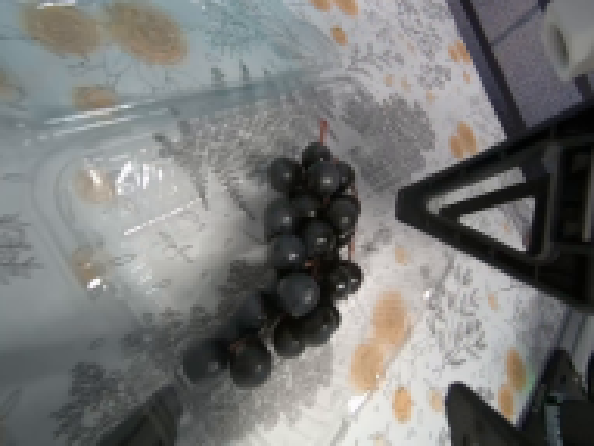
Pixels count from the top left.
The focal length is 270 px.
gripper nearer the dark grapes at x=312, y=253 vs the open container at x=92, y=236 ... The dark grapes.
